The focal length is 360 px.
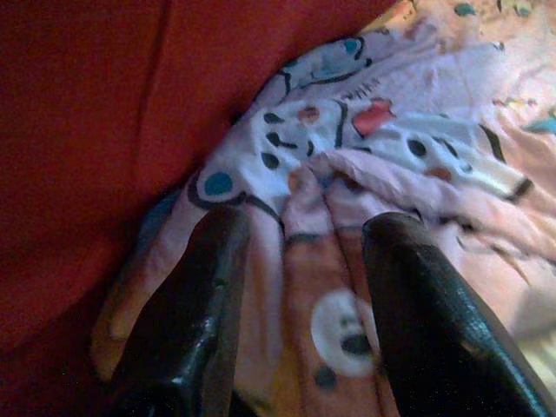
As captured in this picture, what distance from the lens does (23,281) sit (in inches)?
8.09

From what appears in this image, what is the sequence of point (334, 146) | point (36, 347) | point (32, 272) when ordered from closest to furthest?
point (32, 272) → point (36, 347) → point (334, 146)

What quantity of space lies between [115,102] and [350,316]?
0.183 meters

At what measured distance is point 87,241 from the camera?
0.798 feet

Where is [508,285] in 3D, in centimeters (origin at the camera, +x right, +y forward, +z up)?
(16.5, 25.2, -5.5)

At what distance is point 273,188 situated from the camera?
31.6cm

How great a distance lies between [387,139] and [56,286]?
31.4 cm

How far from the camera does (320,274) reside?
249 mm

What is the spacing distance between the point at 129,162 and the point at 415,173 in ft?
0.821

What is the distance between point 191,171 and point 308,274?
0.524ft

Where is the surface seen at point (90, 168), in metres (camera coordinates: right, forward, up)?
(-0.102, 0.188, 0.022)

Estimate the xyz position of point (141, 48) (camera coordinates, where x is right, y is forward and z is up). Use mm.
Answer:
(-64, 160, 75)

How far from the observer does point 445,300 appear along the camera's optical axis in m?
0.062

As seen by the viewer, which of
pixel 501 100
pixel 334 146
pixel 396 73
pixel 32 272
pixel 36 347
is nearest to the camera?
pixel 32 272

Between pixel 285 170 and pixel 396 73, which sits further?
pixel 396 73

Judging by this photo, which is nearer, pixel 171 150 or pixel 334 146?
pixel 171 150

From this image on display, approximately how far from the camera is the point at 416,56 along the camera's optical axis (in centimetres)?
56.5

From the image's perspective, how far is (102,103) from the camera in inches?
6.41

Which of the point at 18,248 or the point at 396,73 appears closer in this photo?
the point at 18,248

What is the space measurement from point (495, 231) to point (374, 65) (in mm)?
357

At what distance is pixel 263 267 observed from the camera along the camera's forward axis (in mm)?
267

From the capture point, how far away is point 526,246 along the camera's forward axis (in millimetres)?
296

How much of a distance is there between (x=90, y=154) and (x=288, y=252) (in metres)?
0.150
